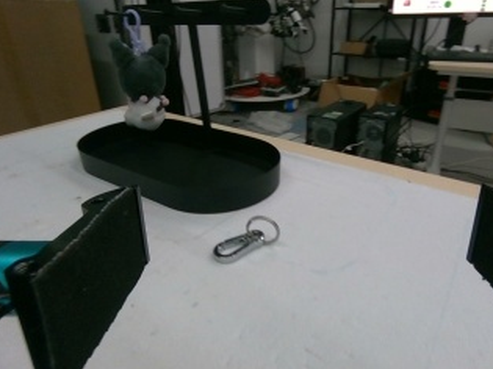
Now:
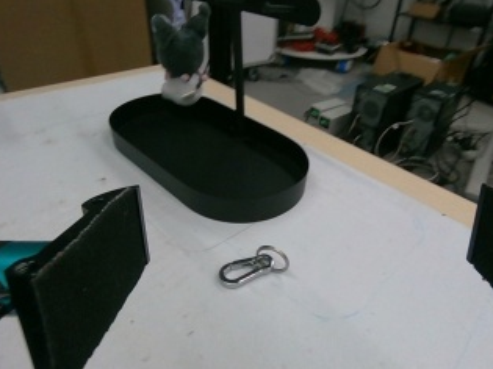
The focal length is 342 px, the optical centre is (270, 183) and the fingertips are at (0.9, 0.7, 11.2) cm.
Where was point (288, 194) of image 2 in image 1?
[266, 182]
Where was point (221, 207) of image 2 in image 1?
[204, 199]
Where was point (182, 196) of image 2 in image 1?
[163, 199]
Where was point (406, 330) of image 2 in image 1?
[400, 268]
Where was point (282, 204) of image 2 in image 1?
[261, 191]
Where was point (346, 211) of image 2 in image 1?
[322, 190]
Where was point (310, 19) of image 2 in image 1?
[261, 19]
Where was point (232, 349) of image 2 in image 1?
[240, 309]
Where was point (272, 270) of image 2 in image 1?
[263, 243]
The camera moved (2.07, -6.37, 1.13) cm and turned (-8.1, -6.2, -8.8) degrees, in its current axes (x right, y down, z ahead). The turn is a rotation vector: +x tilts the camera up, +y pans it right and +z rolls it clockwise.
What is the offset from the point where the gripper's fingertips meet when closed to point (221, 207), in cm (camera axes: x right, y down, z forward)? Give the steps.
In image 1: (204, 199)
Lens distortion: small
Corrected for the turn = (204, 199) rotated by (8.1, 6.2, 8.8) degrees = (243, 143)
Parallax in y = 143 − 207 = -64 px
Pixels from centre = 143 − 183 = -40 px
Depth = (focal length × move down − pixels from centre × move ahead) / parallax = (342 × (-6.37) − (-40) × 1.13) / (-64) = (-2178.54 − (-45.2)) / (-64) = -2133.34 / (-64) = 33.3 cm
Right of the camera = (x − centre x) × depth / focal length = (221 − 270) × 33.3 / 342 = -4.8 cm
Down from the camera = (y − centre y) × depth / focal length = (207 − 183) × 33.3 / 342 = 2.3 cm
Offset = (right, down, depth) − fingertips = (-4.8, 2.3, 33.3) − (0.9, 0.7, 11.2) = (-5.7, 1.6, 22.1) cm
Between the fingers? no
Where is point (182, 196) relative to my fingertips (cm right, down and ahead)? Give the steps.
In image 1: (163, 199)
Lens distortion: small
Corrected for the turn = (163, 199) rotated by (8.1, 6.2, 8.8) degrees = (204, 137)
Parallax in y = 137 − 196 = -59 px
Pixels from centre = 137 − 183 = -46 px
Depth = (focal length × move down − pixels from centre × move ahead) / parallax = (342 × (-6.37) − (-46) × 1.13) / (-59) = (-2178.54 − (-51.98)) / (-59) = -2126.56 / (-59) = 36.0 cm
Right of the camera = (x − centre x) × depth / focal length = (182 − 270) × 36.0 / 342 = -9.3 cm
Down from the camera = (y − centre y) × depth / focal length = (196 − 183) × 36.0 / 342 = 1.4 cm
Offset = (right, down, depth) − fingertips = (-9.3, 1.4, 36.0) − (0.9, 0.7, 11.2) = (-10.2, 0.7, 24.8) cm
Between the fingers? no
